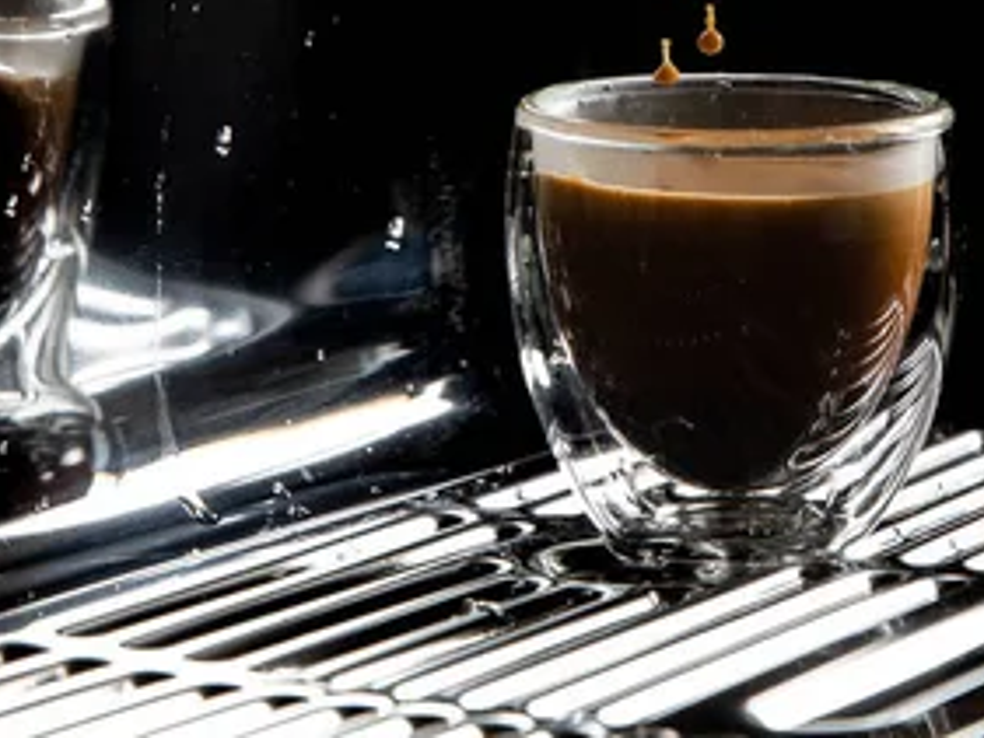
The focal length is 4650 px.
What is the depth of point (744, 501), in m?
0.70
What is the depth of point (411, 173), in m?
0.77
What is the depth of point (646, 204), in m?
0.69
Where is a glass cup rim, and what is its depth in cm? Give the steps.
Location: (765, 138)
Opposite edges: (516, 113), (950, 117)
Size in pixels = sqrt((950 - 516)^2 + (117 - 113)^2) = 434 px
Actual size ≈ 6.6 cm
Depth = focal length * actual size / size in pixels = 4650 * 6.6 / 434 = 70.7 cm
